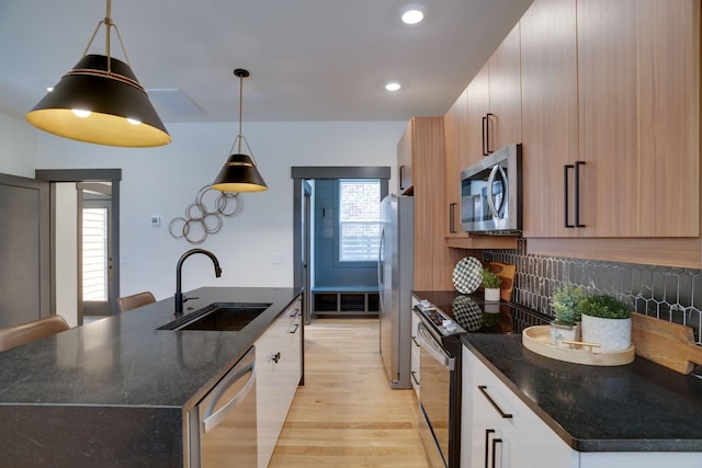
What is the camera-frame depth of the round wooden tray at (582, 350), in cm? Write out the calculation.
Edge pixels: (522, 333), (634, 360)
Real size across the view ≈ 40.5 cm
Size in the image = √((634 − 522)² + (360 − 333)²) = 115 px
Focal length ≈ 330 px
Distance = focal length × real size / size in the image = 330 × 40.5 / 115 = 116.2 cm
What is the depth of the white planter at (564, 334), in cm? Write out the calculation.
Edge pixels: (549, 334), (579, 334)
Real size across the view ≈ 11.2 cm
Size in the image = 579 − 549 = 30 px
Distance = focal length × real size / size in the image = 330 × 11.2 / 30 = 123.2 cm
